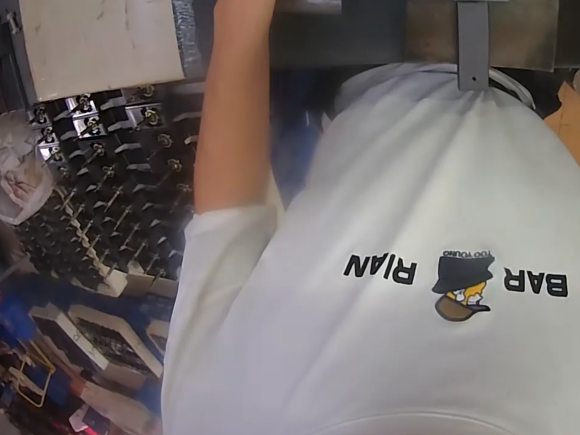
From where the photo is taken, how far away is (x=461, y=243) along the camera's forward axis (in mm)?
250

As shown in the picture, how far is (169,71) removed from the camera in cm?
40.3

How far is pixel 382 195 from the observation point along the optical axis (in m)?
0.295

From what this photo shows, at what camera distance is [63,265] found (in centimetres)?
141.6

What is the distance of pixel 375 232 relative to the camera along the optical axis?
10.82 inches

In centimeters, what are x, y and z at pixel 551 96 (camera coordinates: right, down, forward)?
(41.1, -18.4, 46.6)

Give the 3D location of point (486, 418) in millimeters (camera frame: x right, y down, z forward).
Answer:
(91, 108, 152)

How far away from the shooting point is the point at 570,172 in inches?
10.92

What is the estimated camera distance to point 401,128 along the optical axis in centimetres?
35.6

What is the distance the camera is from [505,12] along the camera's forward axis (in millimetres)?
258

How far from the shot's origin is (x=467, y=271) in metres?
0.232

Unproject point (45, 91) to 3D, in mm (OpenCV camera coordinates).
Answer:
(-414, -178, 496)

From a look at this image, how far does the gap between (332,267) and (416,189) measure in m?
0.095
